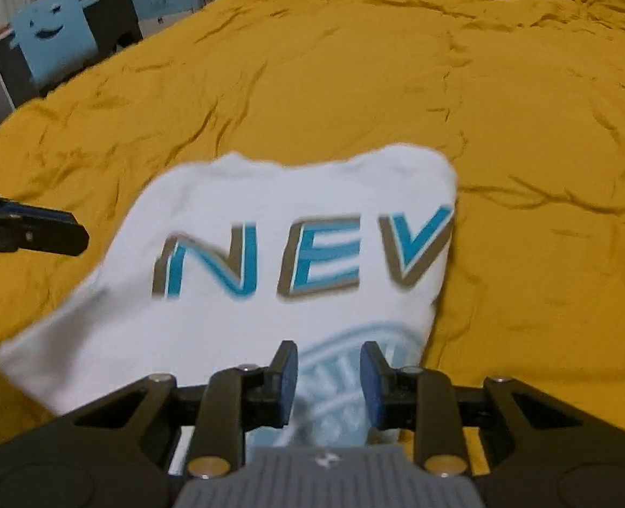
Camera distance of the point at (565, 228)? 0.298 m, roughly.
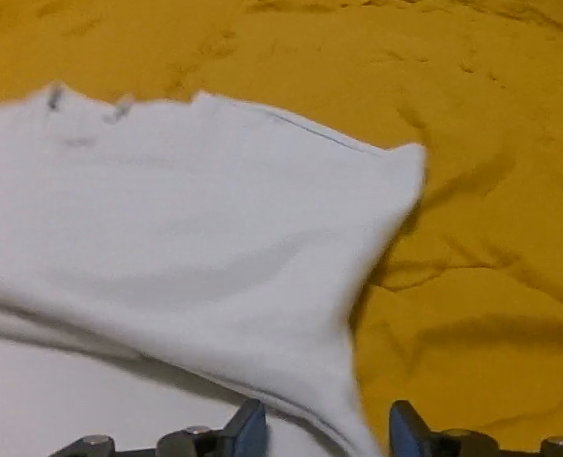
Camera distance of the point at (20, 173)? 0.330 m, roughly.
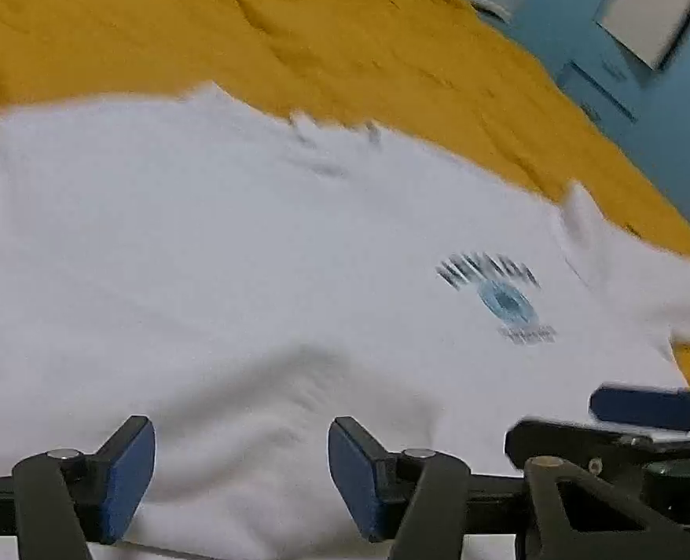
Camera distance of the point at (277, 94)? 0.535 m, roughly.
